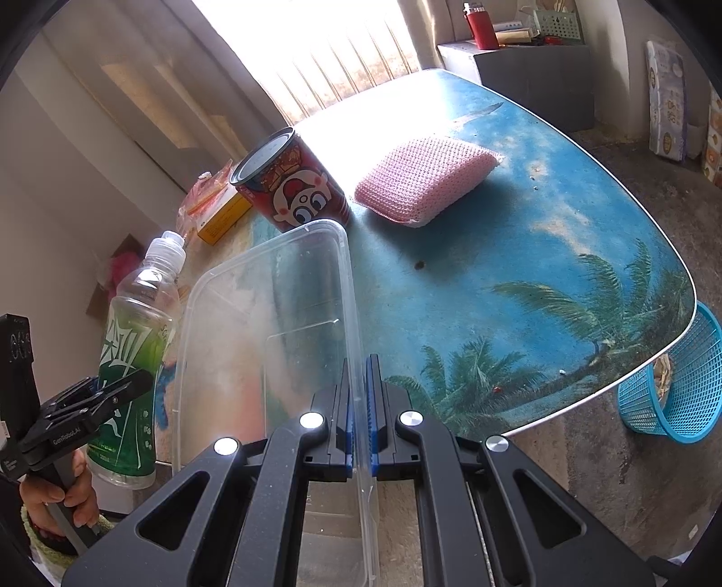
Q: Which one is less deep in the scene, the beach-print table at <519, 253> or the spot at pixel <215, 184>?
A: the beach-print table at <519, 253>
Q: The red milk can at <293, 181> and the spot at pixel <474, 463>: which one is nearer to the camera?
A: the spot at pixel <474, 463>
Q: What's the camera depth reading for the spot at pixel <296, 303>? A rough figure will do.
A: approximately 8 inches
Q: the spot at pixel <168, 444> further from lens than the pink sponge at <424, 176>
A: yes
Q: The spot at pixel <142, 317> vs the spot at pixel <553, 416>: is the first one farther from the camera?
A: yes
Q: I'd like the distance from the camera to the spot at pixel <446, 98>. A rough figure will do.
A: approximately 12 inches
